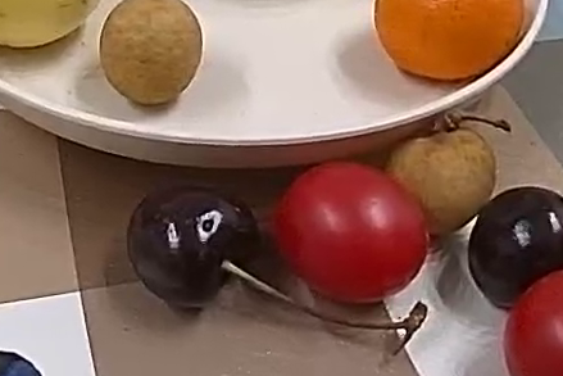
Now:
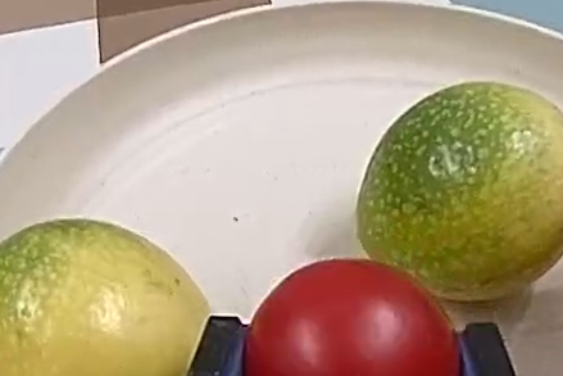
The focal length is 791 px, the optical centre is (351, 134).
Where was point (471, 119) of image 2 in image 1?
out of view
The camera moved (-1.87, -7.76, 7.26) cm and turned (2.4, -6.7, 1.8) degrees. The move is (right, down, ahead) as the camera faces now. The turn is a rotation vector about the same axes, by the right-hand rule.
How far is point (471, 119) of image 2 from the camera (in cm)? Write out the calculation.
Same point in image 1: out of view, so can't triangulate
Estimated depth ~ 16.1 cm
